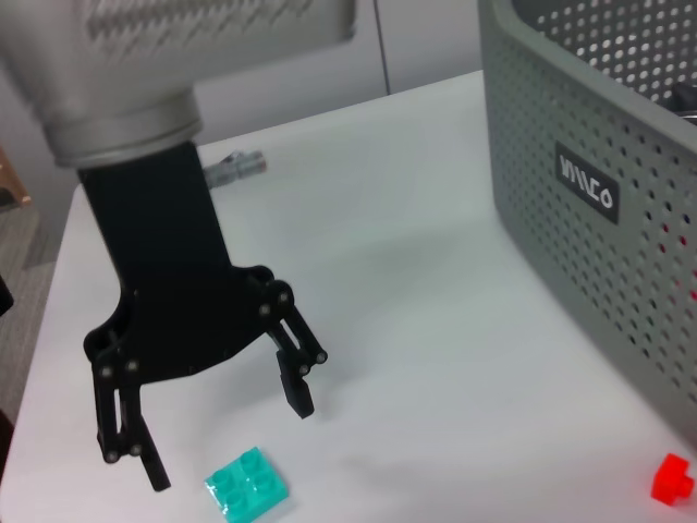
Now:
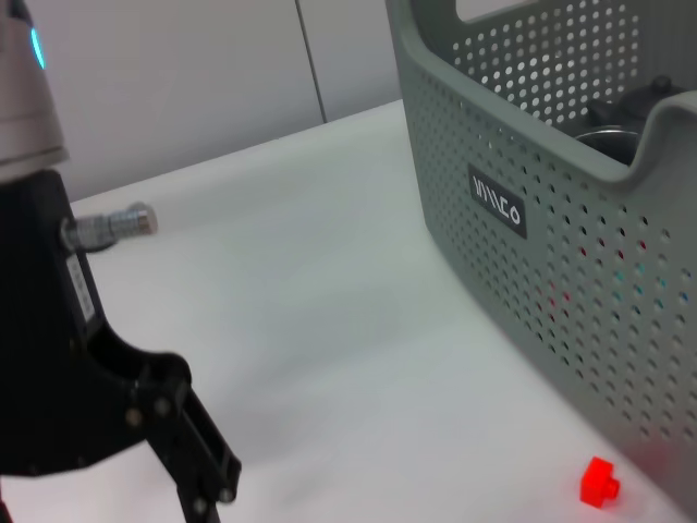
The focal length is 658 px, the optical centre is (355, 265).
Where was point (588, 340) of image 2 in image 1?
[676, 333]
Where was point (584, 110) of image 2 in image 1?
[667, 93]
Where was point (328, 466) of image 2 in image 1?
[389, 441]
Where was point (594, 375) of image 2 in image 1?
[677, 369]
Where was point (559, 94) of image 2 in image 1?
[643, 75]
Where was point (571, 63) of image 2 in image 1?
[658, 44]
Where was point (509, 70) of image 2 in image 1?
[594, 47]
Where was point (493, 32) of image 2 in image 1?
[581, 6]
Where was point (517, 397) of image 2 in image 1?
[587, 386]
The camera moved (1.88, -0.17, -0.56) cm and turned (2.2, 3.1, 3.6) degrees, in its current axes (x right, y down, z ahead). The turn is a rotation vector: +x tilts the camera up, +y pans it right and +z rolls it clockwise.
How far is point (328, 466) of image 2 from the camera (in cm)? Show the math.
Match in image 1: (389, 441)
Lens distortion: small
Without the rotation = (389, 441) rotated by (-2.2, -3.1, -3.6) degrees = (365, 467)
Shift in x = 365 - 328 = 37 px
Pixels from centre = 365 - 355 = 10 px
Depth = (focal length * move right - pixels from centre * move ahead) / shift = (658 * 1.88 - 10 * (-0.56)) / 37 = (1237.04 - (-5.6)) / 37 = 1242.64 / 37 = 33.6 cm
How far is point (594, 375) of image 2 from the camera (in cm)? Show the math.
Match in image 1: (677, 369)
Lens distortion: small
Without the rotation = (677, 369) rotated by (-2.2, -3.1, -3.6) degrees = (642, 373)
Shift in x = 642 - 594 = 48 px
Pixels from centre = 642 - 355 = 287 px
Depth = (focal length * move right - pixels from centre * move ahead) / shift = (658 * 1.88 - 287 * (-0.56)) / 48 = (1237.04 - (-160.72)) / 48 = 1397.76 / 48 = 29.1 cm
